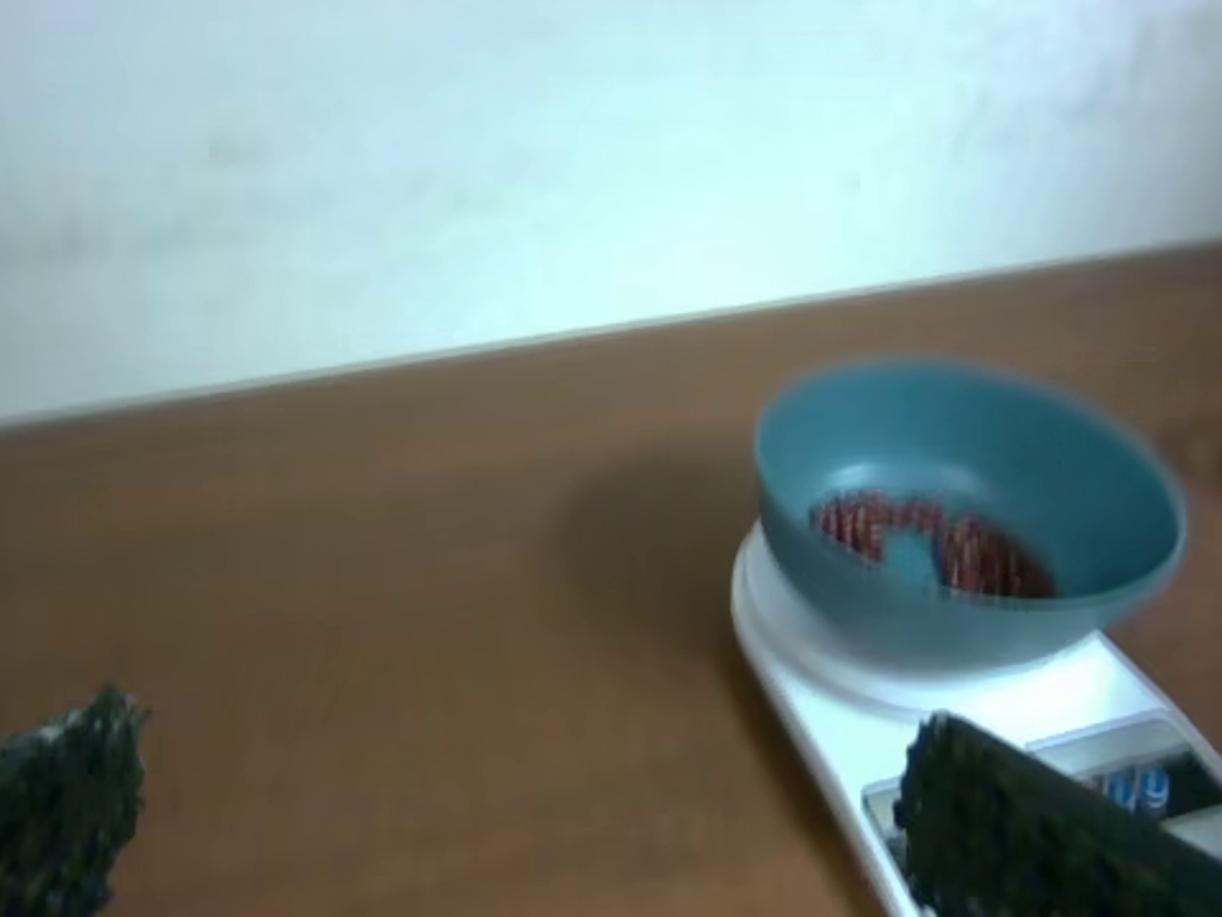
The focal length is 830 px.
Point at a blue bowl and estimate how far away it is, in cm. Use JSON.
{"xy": [955, 434], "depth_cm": 41.8}
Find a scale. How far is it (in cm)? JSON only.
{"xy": [1070, 704], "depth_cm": 34.7}
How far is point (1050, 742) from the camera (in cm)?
33.4
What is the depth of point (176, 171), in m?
0.528
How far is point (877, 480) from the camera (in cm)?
42.8
